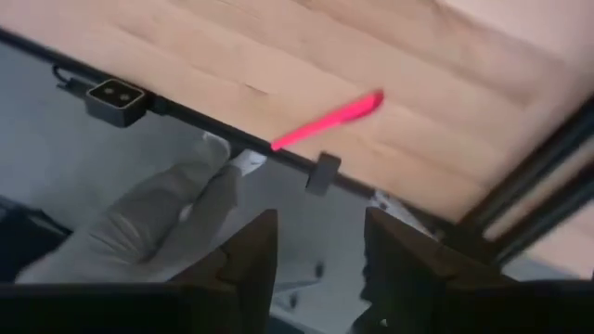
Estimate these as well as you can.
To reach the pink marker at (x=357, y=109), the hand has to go right.
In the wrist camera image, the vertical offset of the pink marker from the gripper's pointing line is 3 millimeters up.
